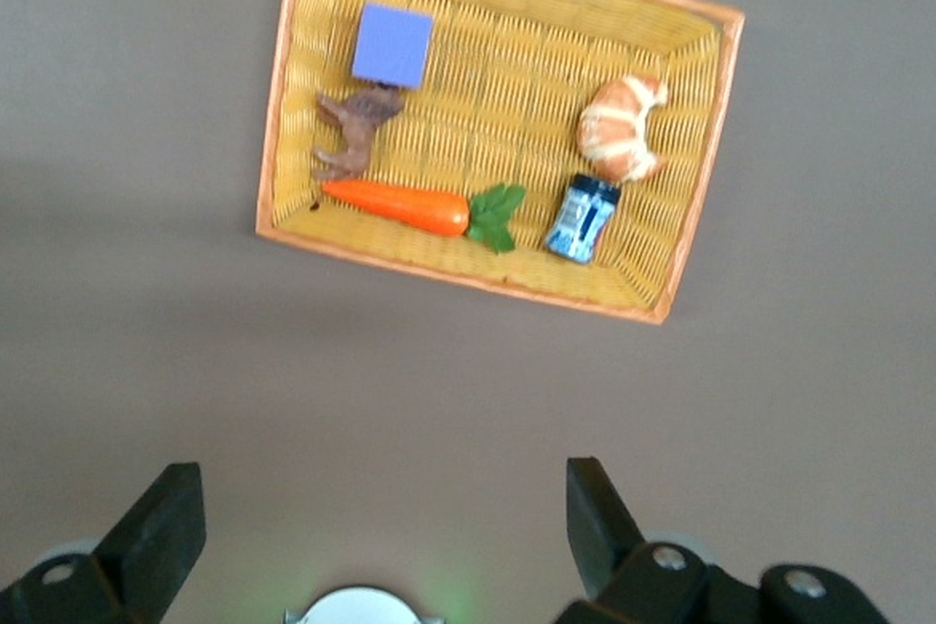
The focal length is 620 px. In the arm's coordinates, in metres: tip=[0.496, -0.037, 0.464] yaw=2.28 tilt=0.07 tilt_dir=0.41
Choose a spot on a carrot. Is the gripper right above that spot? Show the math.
Carrot: at (441, 213)
Spot straight below the gripper: (421, 223)
Offset right in the picture: about 0.018 m
Offset up in the picture: about 0.011 m
Picture right, in the arm's axes = (cos(yaw), sin(yaw)) = (cos(2.28), sin(2.28)) = (-0.651, 0.759)
Picture up, in the arm's axes = (-sin(yaw), cos(yaw)) = (-0.759, -0.651)
Move = offset right * picture right + offset up * picture up = 0.018 * (-0.651, 0.759) + 0.011 * (-0.759, -0.651) = (-0.020, 0.007) m
Target = tip + move = (0.496, -0.037) + (-0.020, 0.007) = (0.476, -0.030) m
Length of the move = sqrt((-0.020)^2 + 0.007^2) = 0.021 m
Lined up (within 0.02 m)? 0.021 >= 0.02, so no
